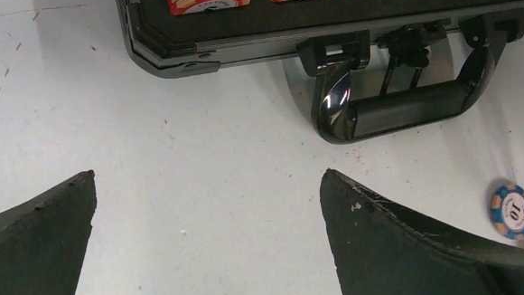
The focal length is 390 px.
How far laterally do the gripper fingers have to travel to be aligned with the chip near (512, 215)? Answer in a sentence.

I'd say 22.4 cm right.

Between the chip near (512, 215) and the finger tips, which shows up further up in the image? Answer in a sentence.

In the image, the finger tips appear further up.

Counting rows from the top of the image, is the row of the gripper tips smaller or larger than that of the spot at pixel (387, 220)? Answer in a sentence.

The row number is smaller for the gripper tips.

